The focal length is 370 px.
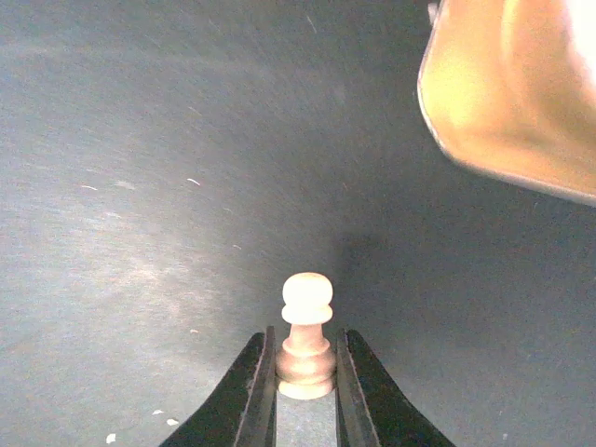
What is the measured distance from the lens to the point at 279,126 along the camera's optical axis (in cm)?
10.1

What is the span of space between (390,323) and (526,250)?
0.044m

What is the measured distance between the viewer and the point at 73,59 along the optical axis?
10.1 centimetres

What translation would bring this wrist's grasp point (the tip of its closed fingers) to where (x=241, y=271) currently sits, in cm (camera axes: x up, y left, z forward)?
(1.9, 1.8, 1.3)

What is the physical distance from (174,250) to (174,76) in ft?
0.162

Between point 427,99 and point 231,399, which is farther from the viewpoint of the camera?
point 427,99

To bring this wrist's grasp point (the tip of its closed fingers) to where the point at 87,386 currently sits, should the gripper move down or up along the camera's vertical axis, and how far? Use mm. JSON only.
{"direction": "down", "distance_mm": 19}

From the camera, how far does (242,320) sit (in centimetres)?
11.1

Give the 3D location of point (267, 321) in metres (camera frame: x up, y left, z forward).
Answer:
(-0.029, 0.008, 0.111)

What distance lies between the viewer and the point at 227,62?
0.326ft

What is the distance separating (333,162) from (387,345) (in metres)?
0.057

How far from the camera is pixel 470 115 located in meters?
0.074

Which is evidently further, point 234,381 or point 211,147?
point 211,147

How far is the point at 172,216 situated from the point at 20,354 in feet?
0.228

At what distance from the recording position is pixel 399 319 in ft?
0.356

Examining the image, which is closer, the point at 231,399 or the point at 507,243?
the point at 231,399

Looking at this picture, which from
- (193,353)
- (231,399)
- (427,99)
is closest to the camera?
(231,399)

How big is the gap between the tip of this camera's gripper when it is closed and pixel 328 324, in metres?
0.016

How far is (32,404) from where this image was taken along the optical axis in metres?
0.119

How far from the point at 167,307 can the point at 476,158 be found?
99 mm

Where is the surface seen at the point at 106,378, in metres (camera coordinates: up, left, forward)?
(-0.050, 0.060, 0.116)

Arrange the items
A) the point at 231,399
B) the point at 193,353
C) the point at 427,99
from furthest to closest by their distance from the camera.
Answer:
the point at 193,353
the point at 427,99
the point at 231,399

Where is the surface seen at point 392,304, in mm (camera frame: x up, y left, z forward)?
(-24, -29, 108)

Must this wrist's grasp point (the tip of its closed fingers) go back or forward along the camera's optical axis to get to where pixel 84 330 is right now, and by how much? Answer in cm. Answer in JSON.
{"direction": "forward", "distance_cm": 1.9}

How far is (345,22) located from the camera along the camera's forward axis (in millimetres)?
96

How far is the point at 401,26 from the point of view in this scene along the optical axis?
9.6 centimetres
